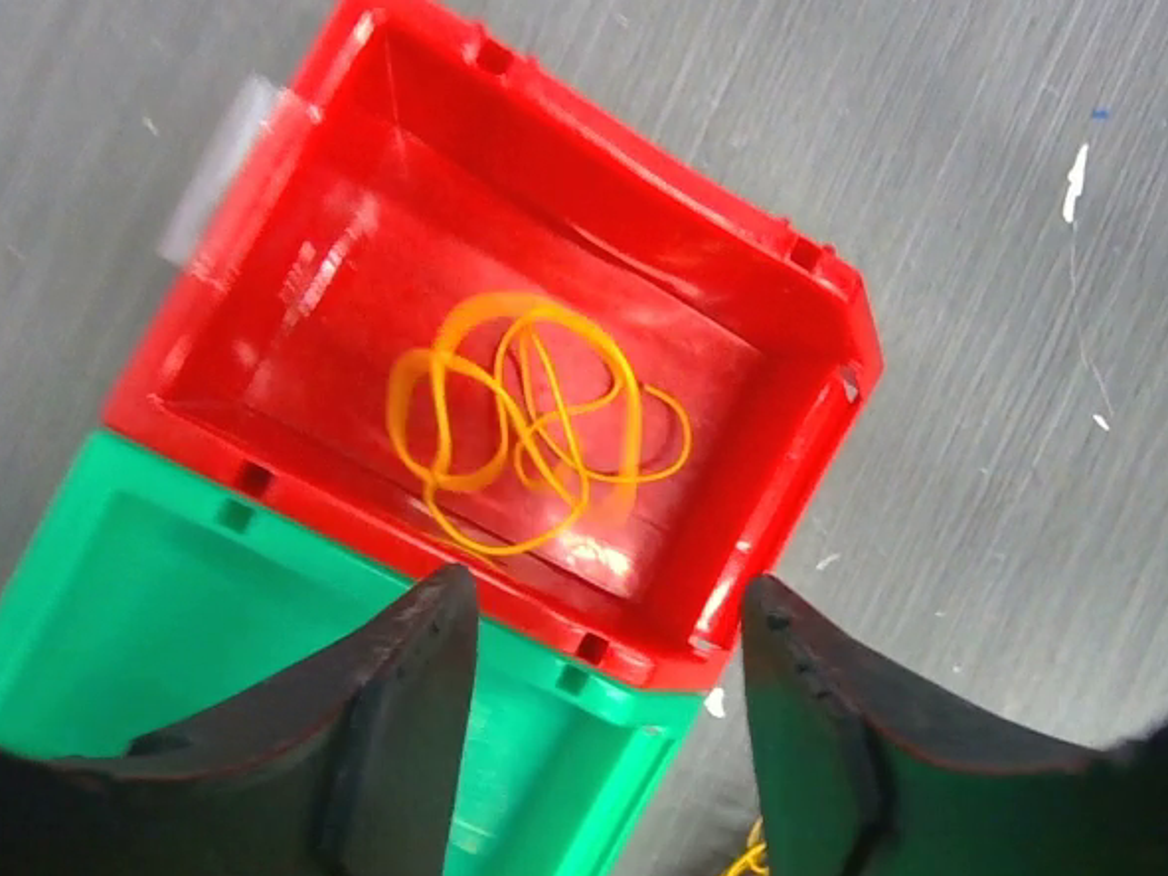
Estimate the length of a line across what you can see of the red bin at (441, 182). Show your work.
Real size ≈ 17.5 cm
Edges: (229, 192), (804, 499)
Size in the image = √((804 - 229)² + (499 - 192)²) = 652 px
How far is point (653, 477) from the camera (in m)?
0.291
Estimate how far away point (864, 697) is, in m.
0.089
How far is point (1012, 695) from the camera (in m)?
0.334
